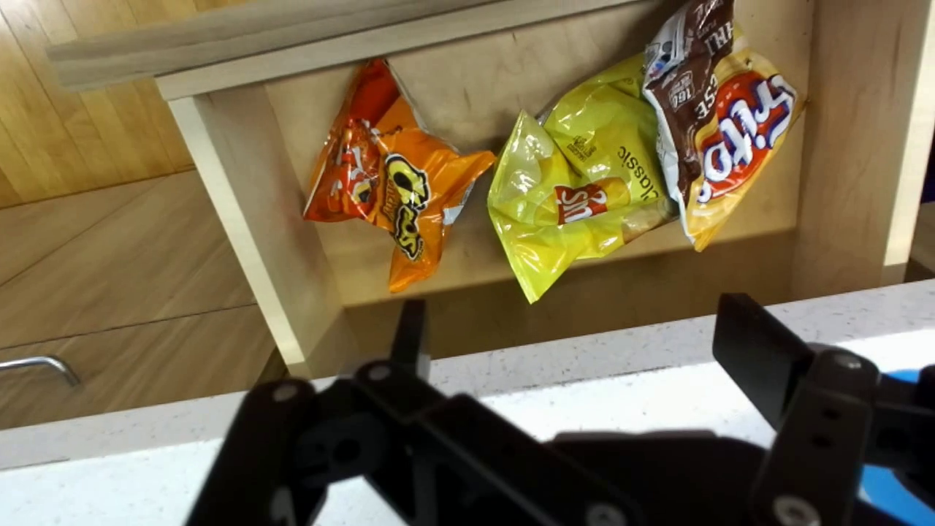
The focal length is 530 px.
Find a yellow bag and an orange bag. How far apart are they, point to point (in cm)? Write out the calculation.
Yellow bag: at (575, 199), depth ≈ 32.3 cm
Orange bag: at (394, 180), depth ≈ 31.1 cm
Gap in the image plane ≈ 10.8 cm
Depth gap = 32.3 − 31.1 = 1.2 cm
Distance = √(gap in the image plane² + depth gap²) = √(10.8² + 1.2²) = 10.9 cm
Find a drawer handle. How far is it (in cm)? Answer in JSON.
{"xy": [37, 360], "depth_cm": 40.2}
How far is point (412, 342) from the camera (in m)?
0.13
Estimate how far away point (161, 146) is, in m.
1.07
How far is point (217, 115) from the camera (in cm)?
27.8
